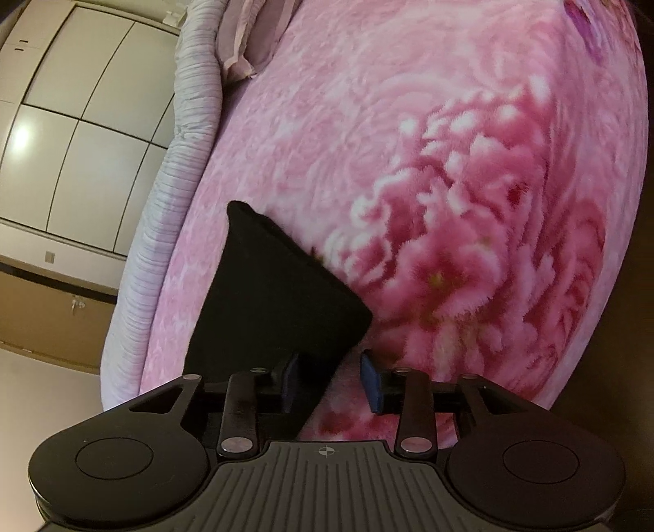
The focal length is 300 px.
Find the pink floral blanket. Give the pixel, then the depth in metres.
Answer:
[449, 183], 0.154 metres

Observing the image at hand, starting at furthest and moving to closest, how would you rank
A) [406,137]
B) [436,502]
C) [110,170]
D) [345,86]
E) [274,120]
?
[110,170] > [274,120] > [345,86] > [406,137] > [436,502]

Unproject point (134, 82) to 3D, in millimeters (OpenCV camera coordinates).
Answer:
(-1407, -1464, 1561)

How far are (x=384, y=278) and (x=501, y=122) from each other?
116mm

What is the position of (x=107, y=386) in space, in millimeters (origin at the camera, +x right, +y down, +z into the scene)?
(-890, 431, 962)

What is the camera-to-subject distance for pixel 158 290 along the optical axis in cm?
85.4

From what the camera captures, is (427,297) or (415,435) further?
(427,297)

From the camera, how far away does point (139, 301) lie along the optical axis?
2.749 ft

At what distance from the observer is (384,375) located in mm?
100

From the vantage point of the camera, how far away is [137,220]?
2025 mm

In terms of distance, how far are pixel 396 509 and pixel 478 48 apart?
0.251m

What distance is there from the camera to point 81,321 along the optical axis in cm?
190.4

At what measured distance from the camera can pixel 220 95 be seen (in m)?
0.747

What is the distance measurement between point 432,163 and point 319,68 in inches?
13.02

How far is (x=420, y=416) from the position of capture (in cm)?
6.9

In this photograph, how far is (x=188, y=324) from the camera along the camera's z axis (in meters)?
0.569

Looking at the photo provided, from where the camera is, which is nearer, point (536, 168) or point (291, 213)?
point (536, 168)

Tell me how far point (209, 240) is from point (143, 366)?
26.01 inches
